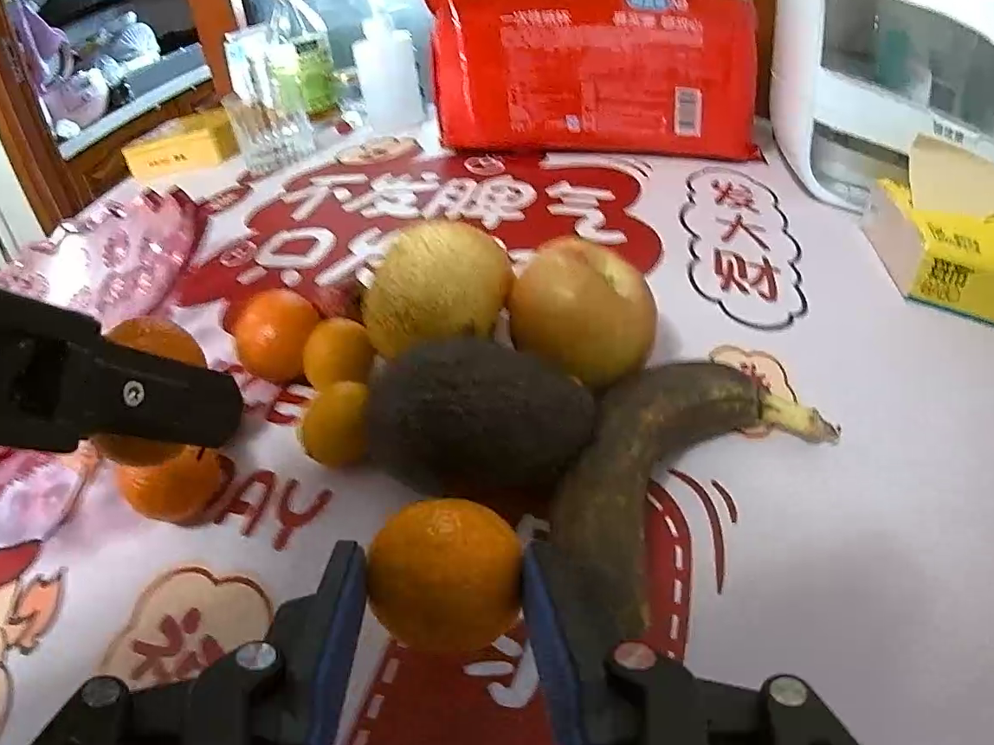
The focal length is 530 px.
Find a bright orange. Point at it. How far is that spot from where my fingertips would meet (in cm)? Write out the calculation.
Where the fingertips would meet: pixel (447, 564), depth: about 12.9 cm
Bright orange: pixel (274, 327), depth: about 24.1 cm
Forward = object depth - fingertip depth = 24.1 - 12.9 = 11.2 cm
Right of the fingertips: about -8.1 cm
Down from the fingertips: about -8.0 cm
Total distance = sqrt(forward^2 + right^2 + down^2) = sqrt(11.2^2 + (-8.1)^2 + (-8.0)^2) = 16.0 cm
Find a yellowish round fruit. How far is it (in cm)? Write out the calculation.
Location: (442, 280)
Edges: (363, 301), (511, 267)
Span in the image = sqrt((511 - 363)^2 + (301 - 267)^2) = 152 px
Actual span: about 6.3 cm
Distance = focal length * actual span / span in the image = 530 * 6.3 / 152 = 22.0 cm
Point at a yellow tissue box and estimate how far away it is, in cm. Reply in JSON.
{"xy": [197, 139], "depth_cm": 52.7}
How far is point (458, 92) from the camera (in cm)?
39.5
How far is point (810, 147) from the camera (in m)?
0.31
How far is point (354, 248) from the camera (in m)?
0.34
